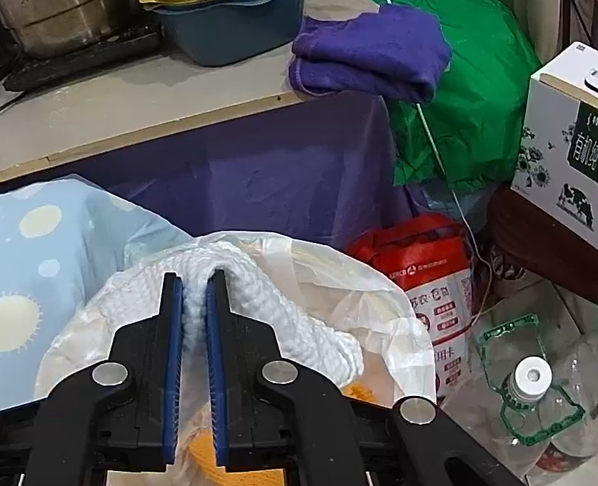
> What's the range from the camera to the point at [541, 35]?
Looks like 80.4 centimetres.
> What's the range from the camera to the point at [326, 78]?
Looks like 44.4 centimetres.
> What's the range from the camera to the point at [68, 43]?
Looks like 56.6 centimetres.
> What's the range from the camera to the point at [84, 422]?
Looks like 6.4 centimetres.
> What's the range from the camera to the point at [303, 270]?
Looks like 31.8 centimetres.
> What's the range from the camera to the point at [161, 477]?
Looks like 36.0 centimetres.
